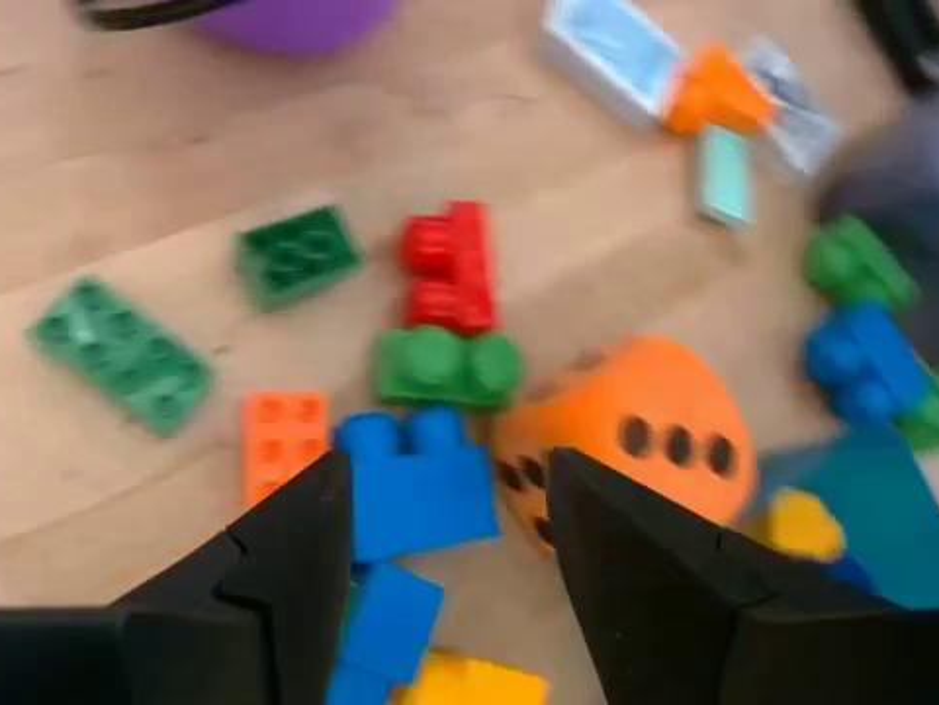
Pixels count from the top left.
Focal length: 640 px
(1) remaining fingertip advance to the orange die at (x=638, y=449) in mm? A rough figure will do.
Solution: 121 mm
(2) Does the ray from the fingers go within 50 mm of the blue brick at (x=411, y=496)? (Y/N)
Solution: N
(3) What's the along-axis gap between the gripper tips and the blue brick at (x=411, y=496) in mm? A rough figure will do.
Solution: 123 mm
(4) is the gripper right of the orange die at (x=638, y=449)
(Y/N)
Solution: N
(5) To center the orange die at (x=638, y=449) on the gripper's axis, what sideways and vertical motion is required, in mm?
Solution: 87 mm to the right; 61 mm down
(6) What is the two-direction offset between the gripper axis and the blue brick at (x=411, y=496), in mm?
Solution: 1 mm to the left; 83 mm down
